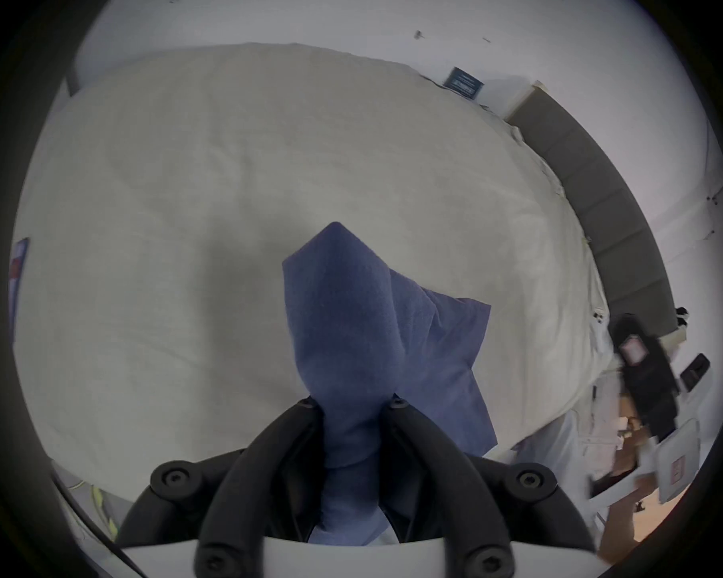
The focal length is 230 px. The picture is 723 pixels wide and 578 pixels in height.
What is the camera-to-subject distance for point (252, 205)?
202mm

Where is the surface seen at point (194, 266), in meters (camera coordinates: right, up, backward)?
(-0.149, 0.021, -0.166)

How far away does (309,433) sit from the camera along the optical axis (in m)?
0.072

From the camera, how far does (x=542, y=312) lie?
0.325 metres

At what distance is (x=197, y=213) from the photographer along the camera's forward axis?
0.179 m

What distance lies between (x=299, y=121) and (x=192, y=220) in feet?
0.701

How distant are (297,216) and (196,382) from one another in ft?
0.592

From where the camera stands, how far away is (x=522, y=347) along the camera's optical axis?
0.284 m

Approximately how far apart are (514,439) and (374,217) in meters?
0.369

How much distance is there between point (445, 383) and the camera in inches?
8.46

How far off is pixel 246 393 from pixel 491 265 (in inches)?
13.50

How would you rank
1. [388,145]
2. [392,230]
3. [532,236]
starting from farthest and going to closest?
[532,236] > [388,145] > [392,230]

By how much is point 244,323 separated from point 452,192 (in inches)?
13.31

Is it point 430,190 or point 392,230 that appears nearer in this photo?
point 392,230

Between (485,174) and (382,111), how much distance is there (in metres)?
0.244

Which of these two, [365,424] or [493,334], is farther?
[493,334]

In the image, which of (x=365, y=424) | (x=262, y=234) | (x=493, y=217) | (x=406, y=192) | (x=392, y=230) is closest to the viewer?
(x=365, y=424)

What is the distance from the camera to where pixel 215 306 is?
0.539ft

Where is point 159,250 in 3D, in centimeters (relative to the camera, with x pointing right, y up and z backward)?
(-19.1, 3.8, -15.6)

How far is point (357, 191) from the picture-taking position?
0.255m

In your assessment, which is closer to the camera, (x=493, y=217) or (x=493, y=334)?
(x=493, y=334)

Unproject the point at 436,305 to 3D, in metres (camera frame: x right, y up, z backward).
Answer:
(0.080, -0.018, -0.232)

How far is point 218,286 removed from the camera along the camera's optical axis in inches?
6.70
